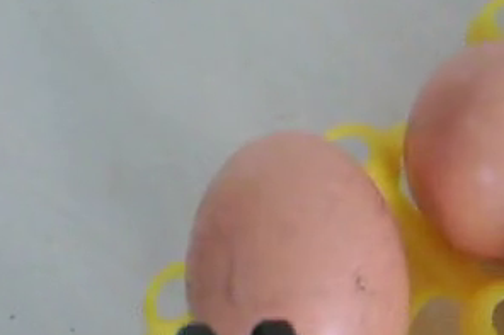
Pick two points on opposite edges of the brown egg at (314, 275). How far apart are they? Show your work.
Real size ~ 3.9 cm
Endpoints: (186, 275), (407, 275)
Size in the image = 407 - 186 = 221 px
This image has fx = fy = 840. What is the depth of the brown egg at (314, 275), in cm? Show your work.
Depth = focal length * real size / size in the image = 840 * 3.9 / 221 = 14.8 cm
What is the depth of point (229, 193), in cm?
15.2
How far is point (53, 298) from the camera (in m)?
0.228
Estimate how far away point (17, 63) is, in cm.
26.9
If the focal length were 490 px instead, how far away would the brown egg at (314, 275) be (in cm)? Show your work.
Depth = focal length * real size / size in the image = 490 * 3.9 / 221 = 8.6 cm
